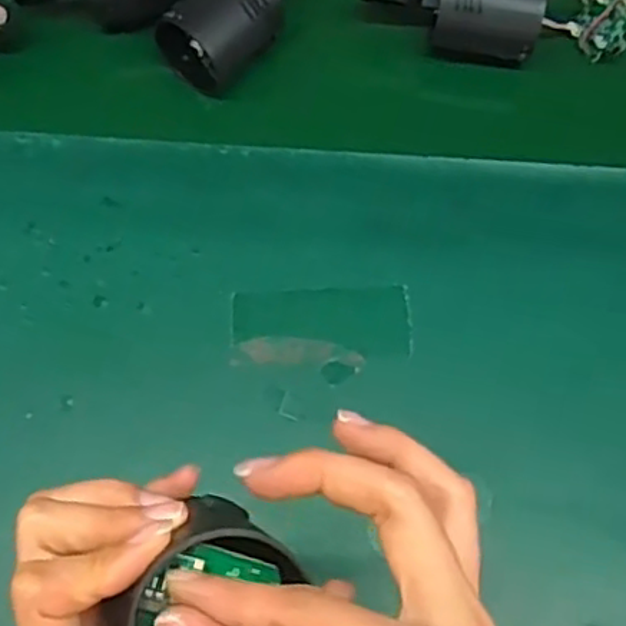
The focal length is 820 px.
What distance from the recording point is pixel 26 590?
0.219 m

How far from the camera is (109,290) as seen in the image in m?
0.470

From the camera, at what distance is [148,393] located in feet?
1.452

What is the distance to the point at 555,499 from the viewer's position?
433 mm

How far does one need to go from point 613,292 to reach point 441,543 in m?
0.304

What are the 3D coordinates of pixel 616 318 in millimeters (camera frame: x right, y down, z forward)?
(177, 3, 480)

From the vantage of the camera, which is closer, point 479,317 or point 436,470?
point 436,470

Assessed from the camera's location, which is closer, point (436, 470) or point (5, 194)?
point (436, 470)

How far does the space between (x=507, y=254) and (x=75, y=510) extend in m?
0.312

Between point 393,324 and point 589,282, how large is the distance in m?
0.120

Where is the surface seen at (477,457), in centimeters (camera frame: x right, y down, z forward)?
(8.7, 7.7, 43.6)

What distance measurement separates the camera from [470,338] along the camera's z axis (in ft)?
1.516

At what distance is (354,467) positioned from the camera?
232 mm

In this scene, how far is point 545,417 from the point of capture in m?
0.450

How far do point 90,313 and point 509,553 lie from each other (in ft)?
0.854

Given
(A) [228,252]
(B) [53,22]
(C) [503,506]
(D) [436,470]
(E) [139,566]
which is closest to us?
(E) [139,566]

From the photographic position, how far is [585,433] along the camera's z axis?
45.3 cm

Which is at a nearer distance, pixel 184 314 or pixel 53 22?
pixel 184 314

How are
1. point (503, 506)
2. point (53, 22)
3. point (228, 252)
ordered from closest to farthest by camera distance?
point (503, 506) < point (228, 252) < point (53, 22)

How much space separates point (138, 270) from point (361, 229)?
134mm

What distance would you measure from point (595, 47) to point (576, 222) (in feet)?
0.481

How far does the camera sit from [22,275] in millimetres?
472

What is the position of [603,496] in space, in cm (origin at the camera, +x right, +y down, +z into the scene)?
(15.5, 9.8, 44.0)
